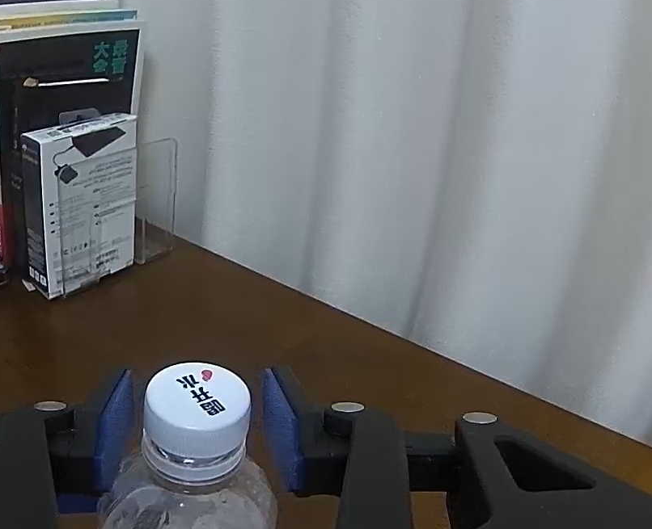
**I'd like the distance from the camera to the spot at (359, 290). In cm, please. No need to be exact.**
57 cm

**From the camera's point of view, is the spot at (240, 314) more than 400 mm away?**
yes

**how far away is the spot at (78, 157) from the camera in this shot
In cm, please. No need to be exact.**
46 cm

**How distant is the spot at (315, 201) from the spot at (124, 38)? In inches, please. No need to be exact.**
10 in

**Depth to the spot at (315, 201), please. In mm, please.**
575 mm

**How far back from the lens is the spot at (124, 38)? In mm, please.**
530 mm

